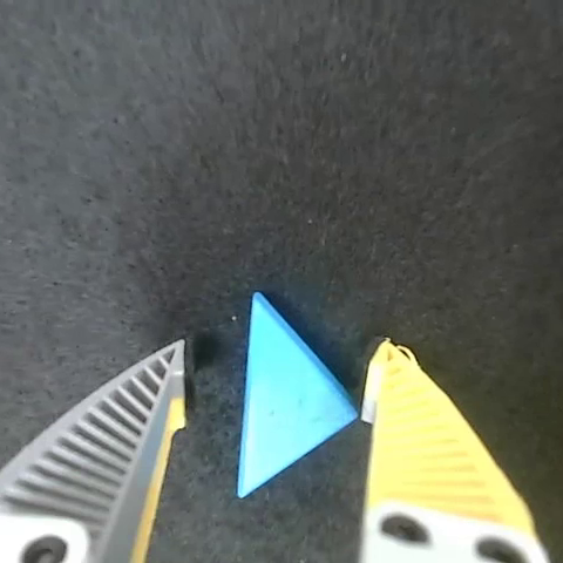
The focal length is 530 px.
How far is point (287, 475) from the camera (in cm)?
11.8
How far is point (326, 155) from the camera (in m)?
0.093
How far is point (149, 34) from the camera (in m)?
0.090
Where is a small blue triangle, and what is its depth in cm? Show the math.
Position in the image: (297, 405)
Opposite edges: (245, 394), (349, 402)
Apparent span = sqrt((349 - 245)^2 + (402 - 394)^2) = 104 px
Actual span ≈ 2.1 cm
Distance from the camera = focal length * actual span / apparent span = 530 * 2.1 / 104 = 10.7 cm
